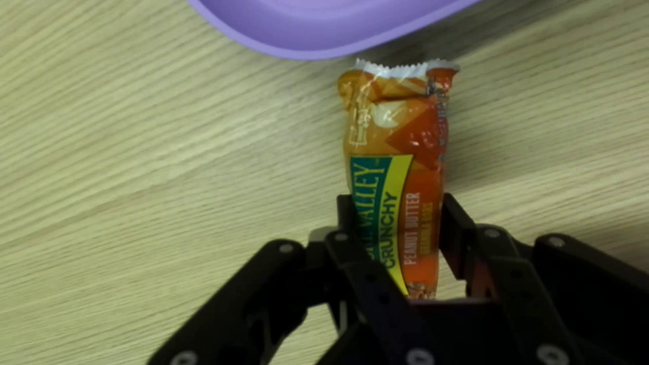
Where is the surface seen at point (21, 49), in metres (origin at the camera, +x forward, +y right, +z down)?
(0.206, -0.169, -0.073)

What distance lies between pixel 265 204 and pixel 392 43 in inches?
4.43

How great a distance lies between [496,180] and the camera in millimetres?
195

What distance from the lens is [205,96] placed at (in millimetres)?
200

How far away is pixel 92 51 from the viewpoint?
0.655ft

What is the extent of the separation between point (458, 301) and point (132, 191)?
0.206m

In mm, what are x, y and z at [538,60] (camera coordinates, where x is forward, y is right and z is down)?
(170, 97, -56)

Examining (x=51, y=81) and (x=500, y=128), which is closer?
(x=500, y=128)

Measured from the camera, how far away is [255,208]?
22.2cm

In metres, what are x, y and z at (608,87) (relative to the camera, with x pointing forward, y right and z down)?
(0.171, 0.129, -0.043)

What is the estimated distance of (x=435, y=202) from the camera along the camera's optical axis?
0.151 meters

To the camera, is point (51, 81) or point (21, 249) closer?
point (51, 81)

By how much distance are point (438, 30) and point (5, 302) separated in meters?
0.360

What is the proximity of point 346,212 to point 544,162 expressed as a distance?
112 mm

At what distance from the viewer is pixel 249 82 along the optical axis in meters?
0.194

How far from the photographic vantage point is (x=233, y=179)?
21.7cm

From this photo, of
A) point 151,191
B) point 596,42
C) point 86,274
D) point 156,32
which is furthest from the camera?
point 86,274

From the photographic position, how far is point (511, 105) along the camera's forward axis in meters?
0.179

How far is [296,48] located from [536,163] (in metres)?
0.132

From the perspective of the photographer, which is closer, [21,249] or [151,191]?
[151,191]

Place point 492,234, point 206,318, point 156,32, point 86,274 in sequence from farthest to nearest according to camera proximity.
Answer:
point 86,274
point 156,32
point 492,234
point 206,318

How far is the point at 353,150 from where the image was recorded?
0.147 m

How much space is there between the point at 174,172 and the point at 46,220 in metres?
0.107
